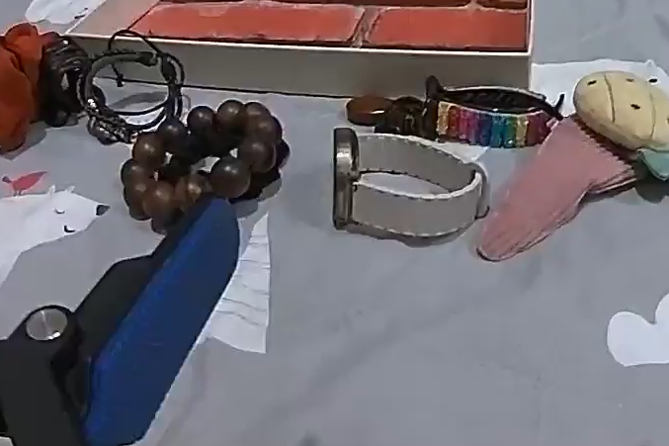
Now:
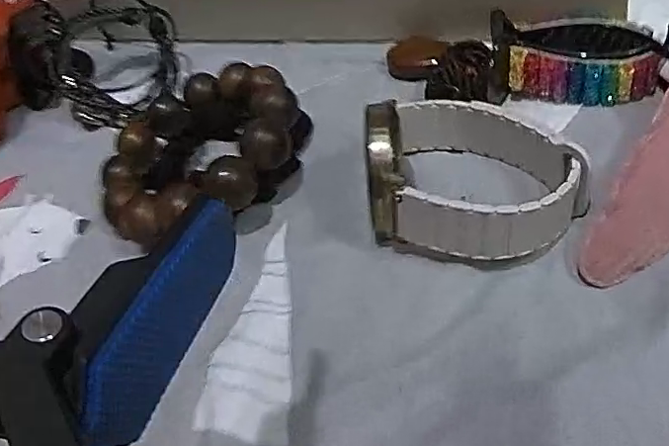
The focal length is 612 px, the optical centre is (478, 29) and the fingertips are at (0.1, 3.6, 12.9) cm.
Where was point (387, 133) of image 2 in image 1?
[349, 147]
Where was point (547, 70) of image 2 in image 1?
[465, 119]
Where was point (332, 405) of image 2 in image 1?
[299, 328]
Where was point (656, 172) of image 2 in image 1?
[536, 188]
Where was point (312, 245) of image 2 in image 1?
[287, 228]
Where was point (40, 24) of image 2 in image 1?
[64, 56]
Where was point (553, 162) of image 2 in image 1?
[464, 176]
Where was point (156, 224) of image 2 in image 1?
[172, 204]
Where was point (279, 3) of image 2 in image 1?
[262, 62]
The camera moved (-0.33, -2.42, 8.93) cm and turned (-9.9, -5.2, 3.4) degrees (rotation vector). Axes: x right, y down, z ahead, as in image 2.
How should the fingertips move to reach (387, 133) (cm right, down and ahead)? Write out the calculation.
In image 1: (349, 147)
Lens distortion: small
Corrected for the turn = (349, 147) rotated by (9.9, 5.2, -3.4) degrees = (412, 44)
Disparity in y = 44 - 133 = -89 px
Pixels from centre = 44 - 29 = 15 px
Depth = (focal length * move down - pixels from centre * move ahead) / disparity = (612 * (-2.42) - 15 * 8.93) / (-89) = (-1481.04 - 133.95) / (-89) = -1614.99 / (-89) = 18.1 cm
Right of the camera = (x - centre x) * depth / focal length = (387 - 478) * 18.1 / 612 = -2.7 cm
Down from the camera = (y - centre y) * depth / focal length = (133 - 29) * 18.1 / 612 = 3.1 cm
From the fingertips = (right, down, depth) - fingertips = (-2.7, 3.1, 18.1) - (0.1, 3.6, 12.9) = (-2.8, -0.5, 5.2) cm
If I closed now, would that point be between the fingertips? no
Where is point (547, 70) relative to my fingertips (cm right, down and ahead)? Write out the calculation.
In image 1: (465, 119)
Lens distortion: small
Corrected for the turn = (465, 119) rotated by (9.9, 5.2, -3.4) degrees = (523, 12)
Disparity in y = 12 - 70 = -58 px
Pixels from centre = 12 - 29 = -17 px
Depth = (focal length * move down - pixels from centre * move ahead) / disparity = (612 * (-2.42) - (-17) * 8.93) / (-58) = (-1481.04 - (-151.81)) / (-58) = -1329.23 / (-58) = 22.9 cm
Right of the camera = (x - centre x) * depth / focal length = (547 - 478) * 22.9 / 612 = 2.6 cm
Down from the camera = (y - centre y) * depth / focal length = (70 - 29) * 22.9 / 612 = 1.5 cm
From the fingertips = (right, down, depth) - fingertips = (2.6, 1.5, 22.9) - (0.1, 3.6, 12.9) = (2.5, -2.1, 10.0) cm
If I closed now, would that point be between the fingertips? no
